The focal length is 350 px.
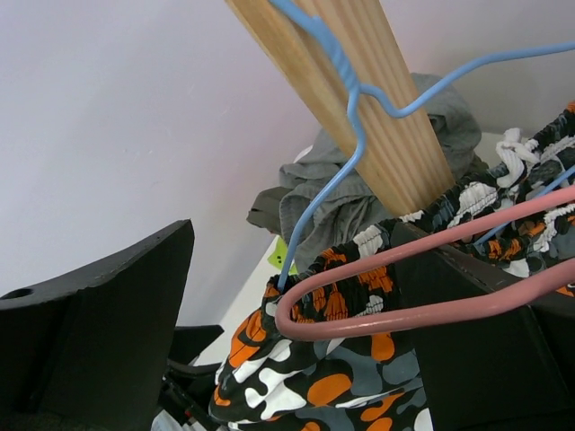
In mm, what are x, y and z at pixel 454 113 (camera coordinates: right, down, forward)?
(198, -116, 408)

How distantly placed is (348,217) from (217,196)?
329 millimetres

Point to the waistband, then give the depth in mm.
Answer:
[336, 303], 197 mm

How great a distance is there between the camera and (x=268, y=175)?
80.8 centimetres

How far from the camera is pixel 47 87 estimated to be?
495 millimetres

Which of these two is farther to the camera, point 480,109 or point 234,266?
point 234,266

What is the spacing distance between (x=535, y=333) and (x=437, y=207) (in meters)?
0.146

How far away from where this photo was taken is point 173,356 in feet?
1.336

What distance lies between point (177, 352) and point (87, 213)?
0.301 metres

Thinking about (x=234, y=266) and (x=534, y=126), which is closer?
(x=534, y=126)

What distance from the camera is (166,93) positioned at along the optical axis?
24.05 inches

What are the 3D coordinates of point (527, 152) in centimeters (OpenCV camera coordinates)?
(13.4, -3.2, 18.9)

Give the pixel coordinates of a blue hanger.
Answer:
(342, 171)

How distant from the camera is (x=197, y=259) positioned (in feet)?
2.380

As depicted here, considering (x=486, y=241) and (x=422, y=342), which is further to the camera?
(x=486, y=241)

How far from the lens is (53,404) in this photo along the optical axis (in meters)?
0.062

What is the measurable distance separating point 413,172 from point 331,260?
67 mm

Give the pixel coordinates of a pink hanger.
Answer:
(404, 321)

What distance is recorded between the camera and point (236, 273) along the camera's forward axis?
80.6 cm

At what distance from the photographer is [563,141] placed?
0.628 feet
